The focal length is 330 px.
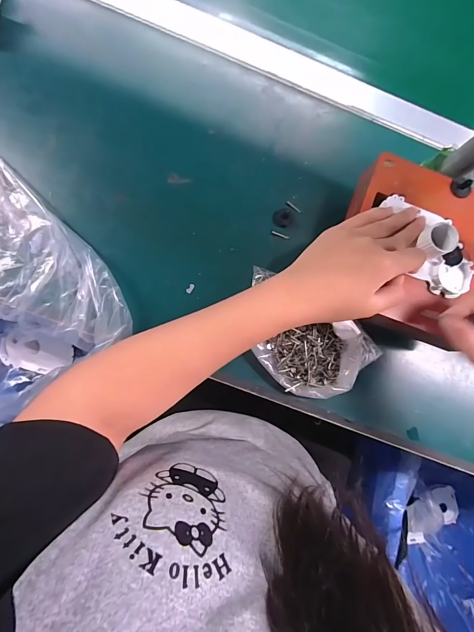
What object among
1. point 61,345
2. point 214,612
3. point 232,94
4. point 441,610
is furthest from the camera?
point 441,610

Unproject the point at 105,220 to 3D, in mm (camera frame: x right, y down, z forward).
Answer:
(-140, -102, 348)

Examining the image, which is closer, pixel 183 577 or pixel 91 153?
pixel 183 577

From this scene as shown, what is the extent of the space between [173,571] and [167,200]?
1.078 feet

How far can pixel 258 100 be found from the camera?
37.6 cm

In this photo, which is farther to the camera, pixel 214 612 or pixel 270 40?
pixel 270 40

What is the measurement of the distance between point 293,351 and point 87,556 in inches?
9.03

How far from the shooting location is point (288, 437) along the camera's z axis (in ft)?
1.527

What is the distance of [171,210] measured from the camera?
36.0 centimetres

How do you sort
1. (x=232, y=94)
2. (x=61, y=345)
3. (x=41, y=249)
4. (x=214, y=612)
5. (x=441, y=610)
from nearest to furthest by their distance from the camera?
(x=214, y=612) → (x=41, y=249) → (x=232, y=94) → (x=61, y=345) → (x=441, y=610)

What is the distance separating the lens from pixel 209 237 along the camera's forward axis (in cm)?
36.1

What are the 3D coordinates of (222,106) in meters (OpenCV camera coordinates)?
(-0.017, -0.239, 0.372)

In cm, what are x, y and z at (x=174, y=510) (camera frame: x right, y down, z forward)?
(-4.3, 13.4, 22.4)

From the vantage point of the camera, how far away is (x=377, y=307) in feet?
0.880

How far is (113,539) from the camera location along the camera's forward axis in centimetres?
19.9

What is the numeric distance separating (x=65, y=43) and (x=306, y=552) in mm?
557

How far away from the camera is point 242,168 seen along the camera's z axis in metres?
0.374

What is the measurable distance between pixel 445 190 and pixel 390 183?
0.180 ft

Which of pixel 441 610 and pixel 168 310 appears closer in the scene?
pixel 168 310

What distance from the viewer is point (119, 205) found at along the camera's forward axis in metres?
0.353

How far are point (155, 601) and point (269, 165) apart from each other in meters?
0.396

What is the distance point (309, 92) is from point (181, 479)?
1.418 ft

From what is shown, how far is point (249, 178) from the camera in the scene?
375mm
